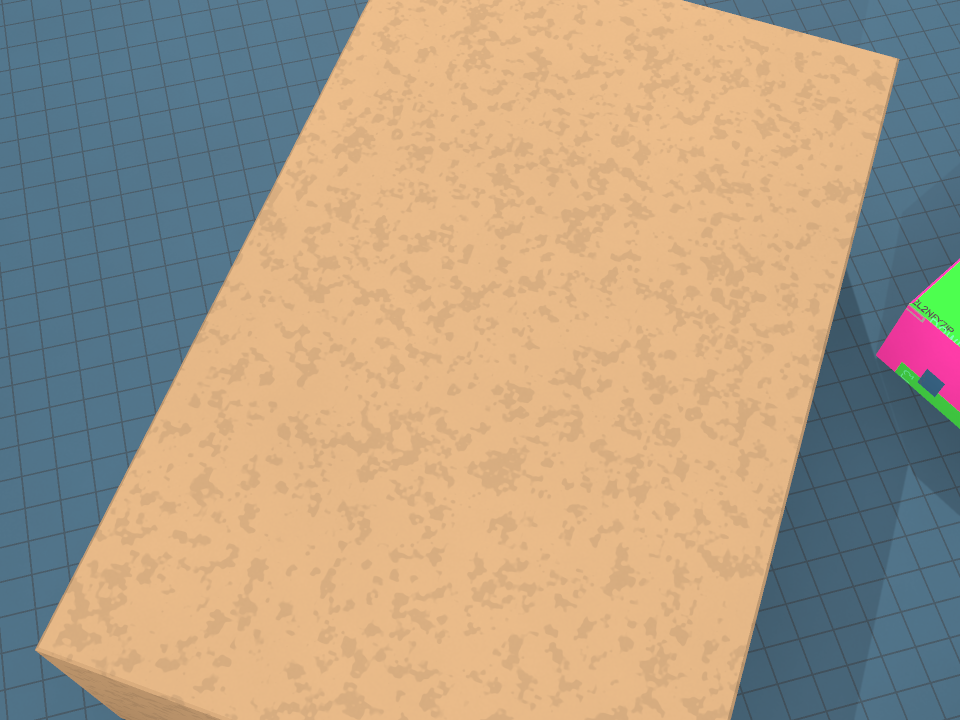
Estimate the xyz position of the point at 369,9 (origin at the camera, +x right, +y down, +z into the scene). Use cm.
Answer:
(-3.4, -10.7, 38.2)

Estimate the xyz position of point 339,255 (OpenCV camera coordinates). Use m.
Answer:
(-0.038, -0.029, 0.343)

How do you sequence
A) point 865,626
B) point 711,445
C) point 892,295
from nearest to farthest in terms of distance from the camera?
point 711,445
point 865,626
point 892,295

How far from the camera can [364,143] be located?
36.0cm

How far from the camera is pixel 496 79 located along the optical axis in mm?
371

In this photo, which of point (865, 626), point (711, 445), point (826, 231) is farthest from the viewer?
point (865, 626)

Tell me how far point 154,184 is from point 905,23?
0.295m

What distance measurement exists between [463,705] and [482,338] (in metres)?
0.096

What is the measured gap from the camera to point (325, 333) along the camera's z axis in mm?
332

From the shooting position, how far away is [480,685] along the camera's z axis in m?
0.291

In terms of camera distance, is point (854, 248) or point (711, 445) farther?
point (854, 248)

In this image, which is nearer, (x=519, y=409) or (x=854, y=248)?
(x=519, y=409)

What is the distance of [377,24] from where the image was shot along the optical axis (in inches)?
14.95

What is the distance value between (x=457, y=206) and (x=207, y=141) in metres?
0.151

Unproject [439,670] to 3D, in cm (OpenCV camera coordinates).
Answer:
(-0.9, 7.3, 29.3)

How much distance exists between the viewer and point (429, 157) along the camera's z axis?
1.175 feet

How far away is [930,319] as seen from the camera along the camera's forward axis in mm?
390

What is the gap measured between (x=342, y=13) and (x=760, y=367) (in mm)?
247

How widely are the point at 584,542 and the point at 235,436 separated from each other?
0.092 meters

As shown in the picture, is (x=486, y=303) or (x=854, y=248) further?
(x=854, y=248)

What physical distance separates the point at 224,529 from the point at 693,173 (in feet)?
0.535

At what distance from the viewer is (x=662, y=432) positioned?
1.051 ft

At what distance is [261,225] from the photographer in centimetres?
34.7
